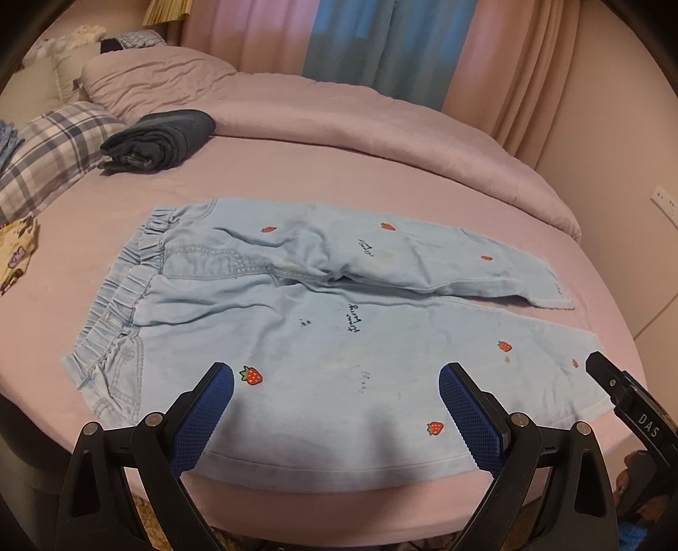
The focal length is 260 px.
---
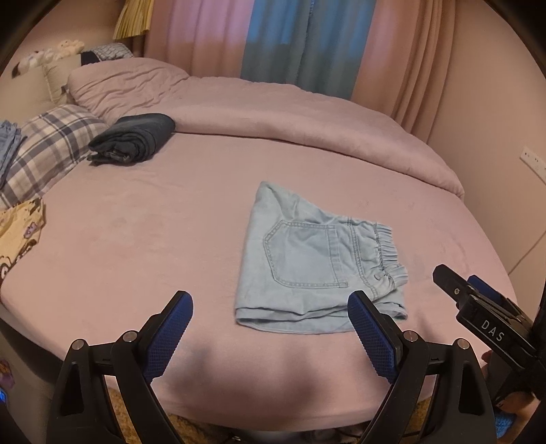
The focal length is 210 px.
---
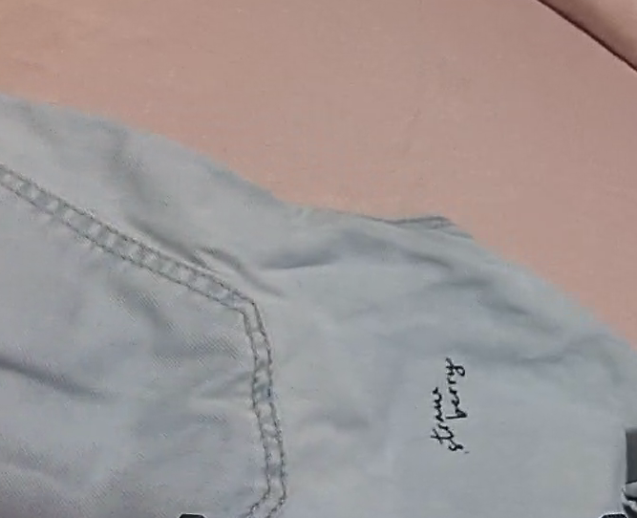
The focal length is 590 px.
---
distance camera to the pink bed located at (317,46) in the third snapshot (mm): 305
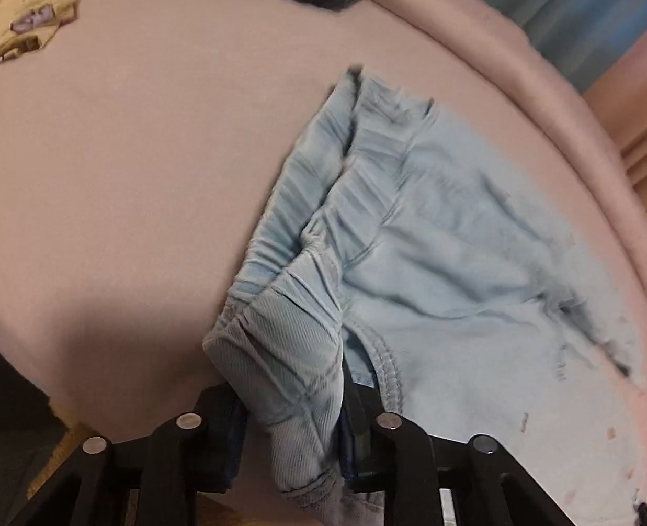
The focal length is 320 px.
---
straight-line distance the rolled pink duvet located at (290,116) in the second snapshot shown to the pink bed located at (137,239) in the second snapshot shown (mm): 564
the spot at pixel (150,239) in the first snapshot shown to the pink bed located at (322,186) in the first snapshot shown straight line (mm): 285
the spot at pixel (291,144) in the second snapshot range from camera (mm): 614
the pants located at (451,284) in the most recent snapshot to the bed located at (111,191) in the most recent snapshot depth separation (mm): 31
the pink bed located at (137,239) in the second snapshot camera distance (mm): 287
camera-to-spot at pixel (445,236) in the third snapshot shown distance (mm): 209
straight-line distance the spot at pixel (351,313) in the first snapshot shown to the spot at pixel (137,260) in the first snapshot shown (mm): 225
